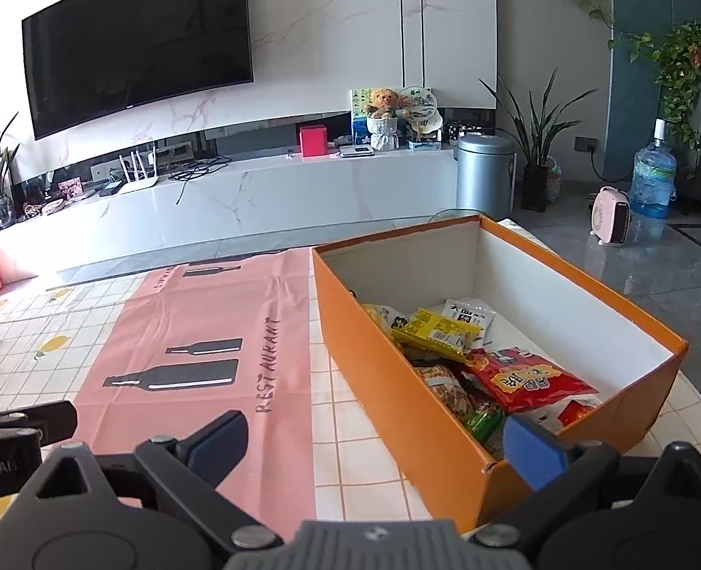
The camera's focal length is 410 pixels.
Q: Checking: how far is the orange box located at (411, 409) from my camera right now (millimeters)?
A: Around 262 millimetres.
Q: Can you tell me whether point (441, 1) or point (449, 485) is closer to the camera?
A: Point (449, 485).
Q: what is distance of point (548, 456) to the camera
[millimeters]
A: Around 93 millimetres.
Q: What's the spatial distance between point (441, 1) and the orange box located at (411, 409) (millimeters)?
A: Around 2072 millimetres.
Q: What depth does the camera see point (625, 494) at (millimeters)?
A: Around 69 millimetres.
